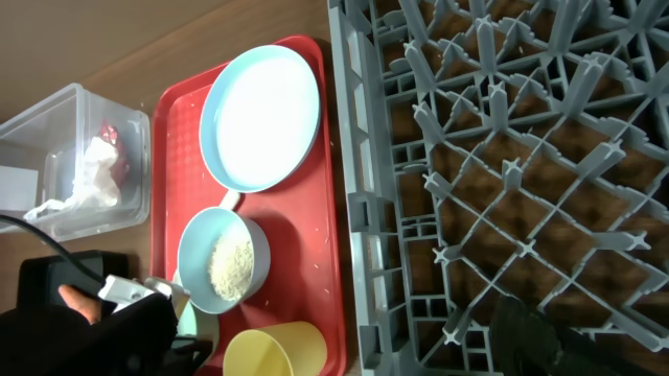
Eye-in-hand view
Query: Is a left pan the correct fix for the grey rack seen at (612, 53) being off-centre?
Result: no
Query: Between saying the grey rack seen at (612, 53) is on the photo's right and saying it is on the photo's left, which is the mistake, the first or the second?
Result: the second
